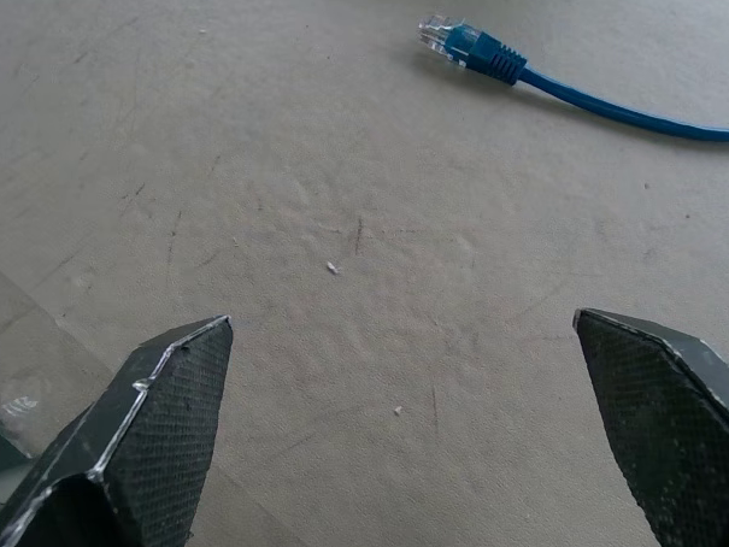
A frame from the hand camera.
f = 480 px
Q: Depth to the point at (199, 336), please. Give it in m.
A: 0.085 m.
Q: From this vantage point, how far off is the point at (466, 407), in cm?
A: 12.8 cm.
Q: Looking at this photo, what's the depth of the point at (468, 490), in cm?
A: 11.7 cm.
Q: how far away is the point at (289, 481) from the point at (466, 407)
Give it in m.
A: 0.050 m.
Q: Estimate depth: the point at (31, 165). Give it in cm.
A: 15.5 cm.
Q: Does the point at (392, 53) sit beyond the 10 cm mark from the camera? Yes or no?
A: Yes.
